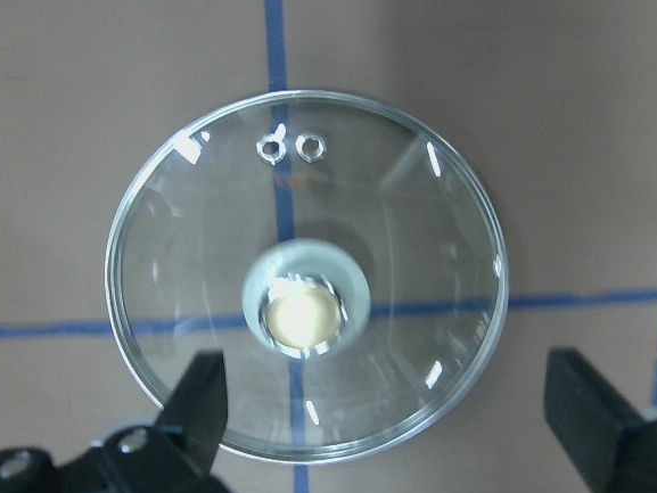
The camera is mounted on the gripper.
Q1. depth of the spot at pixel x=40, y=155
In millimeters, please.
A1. 293 millimeters

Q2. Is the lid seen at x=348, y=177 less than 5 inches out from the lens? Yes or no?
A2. no

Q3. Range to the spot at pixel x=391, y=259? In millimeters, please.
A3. 302 millimeters

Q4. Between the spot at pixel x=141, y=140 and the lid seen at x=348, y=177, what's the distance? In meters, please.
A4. 0.115 meters

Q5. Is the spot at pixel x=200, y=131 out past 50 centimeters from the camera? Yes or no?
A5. no

